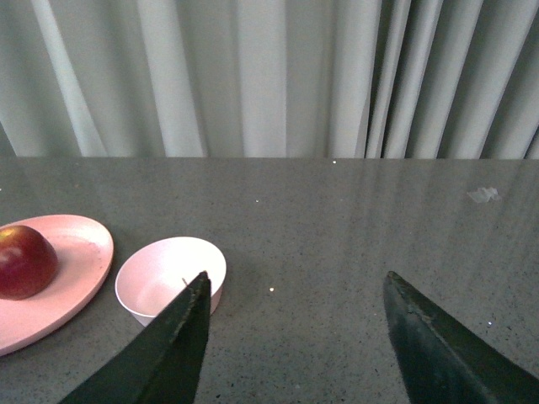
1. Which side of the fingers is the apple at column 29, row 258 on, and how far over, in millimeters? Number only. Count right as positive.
-280
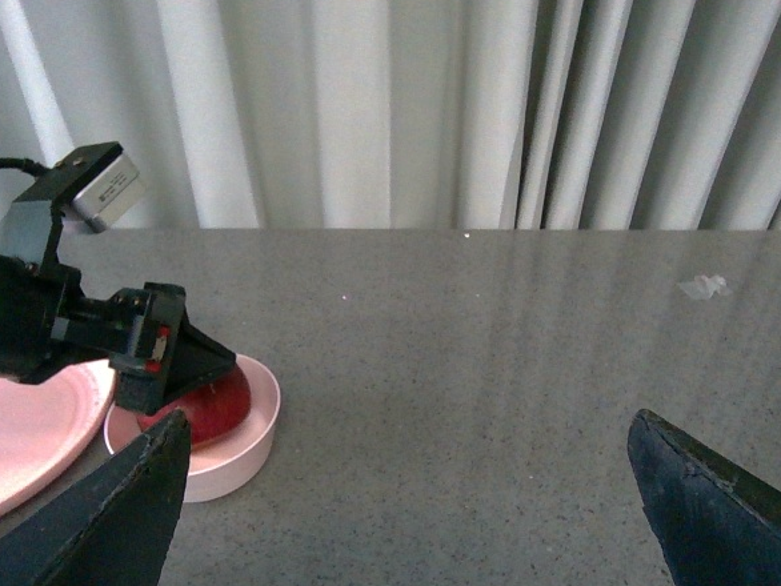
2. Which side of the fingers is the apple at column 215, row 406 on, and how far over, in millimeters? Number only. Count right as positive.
-112
